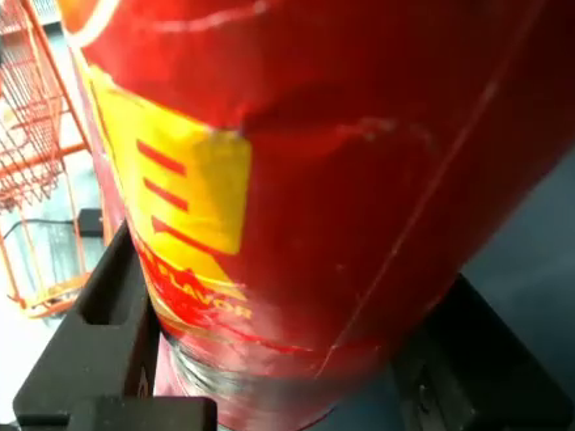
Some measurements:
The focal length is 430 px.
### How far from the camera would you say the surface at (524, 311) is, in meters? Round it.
approx. 0.25 m

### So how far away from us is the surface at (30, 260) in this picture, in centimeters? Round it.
approx. 118 cm

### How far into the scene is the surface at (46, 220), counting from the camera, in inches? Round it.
approx. 49 in

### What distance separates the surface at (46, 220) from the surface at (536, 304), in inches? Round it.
approx. 53 in

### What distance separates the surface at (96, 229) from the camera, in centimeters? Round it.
approx. 124 cm

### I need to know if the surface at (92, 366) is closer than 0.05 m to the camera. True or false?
false

